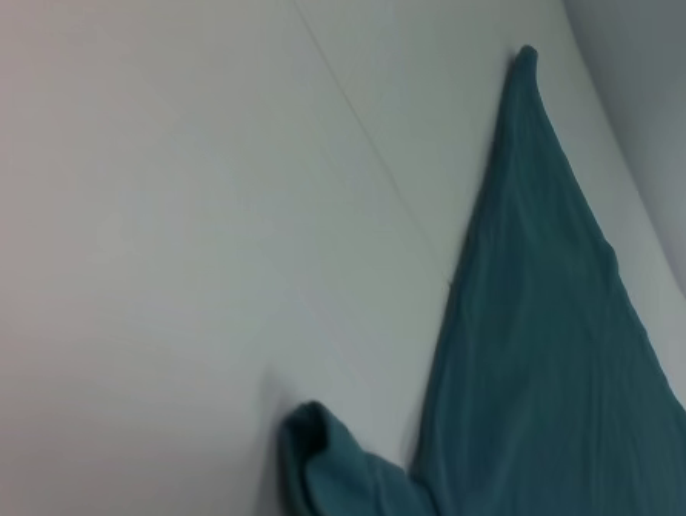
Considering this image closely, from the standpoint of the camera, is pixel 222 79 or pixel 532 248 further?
pixel 532 248

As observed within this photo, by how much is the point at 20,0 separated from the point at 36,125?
32mm

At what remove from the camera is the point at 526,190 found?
0.57 meters

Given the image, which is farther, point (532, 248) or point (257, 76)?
point (532, 248)

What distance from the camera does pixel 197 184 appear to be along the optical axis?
26.7 centimetres

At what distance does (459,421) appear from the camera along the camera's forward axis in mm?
373

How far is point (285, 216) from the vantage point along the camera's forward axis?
0.31 meters

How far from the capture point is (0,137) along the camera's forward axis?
206 mm

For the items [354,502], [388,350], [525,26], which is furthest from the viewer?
[525,26]

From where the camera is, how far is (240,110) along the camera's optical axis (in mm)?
302

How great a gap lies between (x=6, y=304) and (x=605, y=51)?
2.716ft

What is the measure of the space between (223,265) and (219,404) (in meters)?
0.04

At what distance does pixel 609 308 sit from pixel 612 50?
354mm

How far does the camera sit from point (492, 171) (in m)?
0.53

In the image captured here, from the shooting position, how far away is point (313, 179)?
1.091ft

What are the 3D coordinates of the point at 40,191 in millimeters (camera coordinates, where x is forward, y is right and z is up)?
(211, -66, 15)

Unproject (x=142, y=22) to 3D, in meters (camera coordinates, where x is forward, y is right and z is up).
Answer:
(0.268, -0.056, 0.066)

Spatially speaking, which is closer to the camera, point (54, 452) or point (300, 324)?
point (54, 452)

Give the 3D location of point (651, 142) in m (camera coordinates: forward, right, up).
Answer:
(0.963, 0.319, 0.119)

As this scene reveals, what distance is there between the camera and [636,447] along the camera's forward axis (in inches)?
24.69

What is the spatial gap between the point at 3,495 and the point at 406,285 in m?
0.22

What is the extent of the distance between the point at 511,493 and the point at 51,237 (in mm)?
255

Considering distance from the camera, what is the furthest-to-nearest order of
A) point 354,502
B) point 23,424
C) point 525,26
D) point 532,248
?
point 525,26, point 532,248, point 354,502, point 23,424
